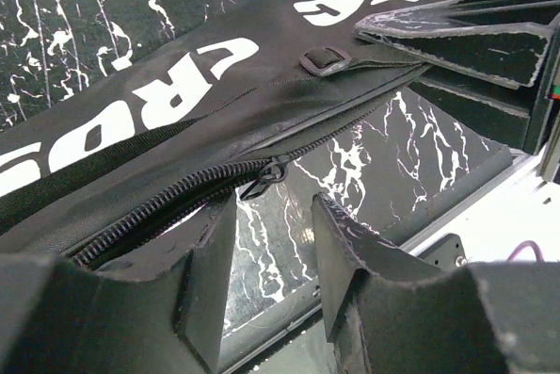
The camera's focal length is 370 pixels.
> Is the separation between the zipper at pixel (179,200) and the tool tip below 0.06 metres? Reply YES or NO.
YES
